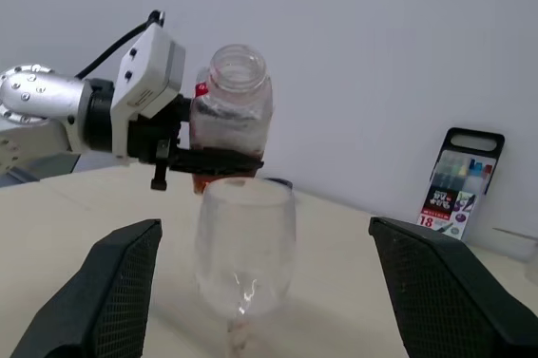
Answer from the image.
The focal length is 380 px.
What depth does the camera see the bottle located at 230,117 at in inches?

Approx. 10.0 inches.

How wide is the bottle located at 230,117, for grasping purposes in inches?

Approx. 2.0 inches.

